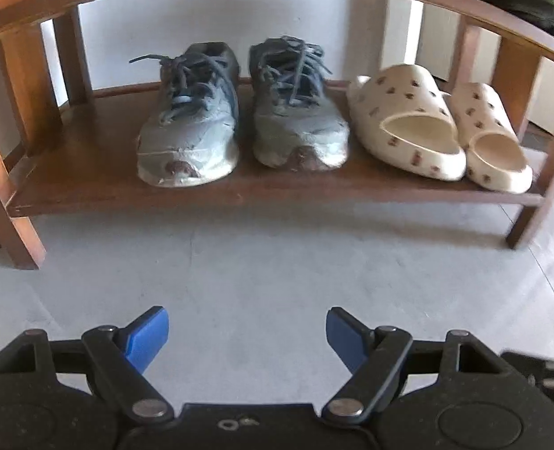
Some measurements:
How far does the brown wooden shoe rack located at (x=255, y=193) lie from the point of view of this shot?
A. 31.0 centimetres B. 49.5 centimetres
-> A. 31.0 centimetres
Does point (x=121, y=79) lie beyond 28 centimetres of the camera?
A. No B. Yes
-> B. Yes
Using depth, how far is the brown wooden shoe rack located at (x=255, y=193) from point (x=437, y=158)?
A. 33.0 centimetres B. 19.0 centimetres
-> B. 19.0 centimetres
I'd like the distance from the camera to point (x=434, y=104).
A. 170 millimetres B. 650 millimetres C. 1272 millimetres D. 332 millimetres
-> D. 332 millimetres
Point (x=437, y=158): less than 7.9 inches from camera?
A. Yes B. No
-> B. No
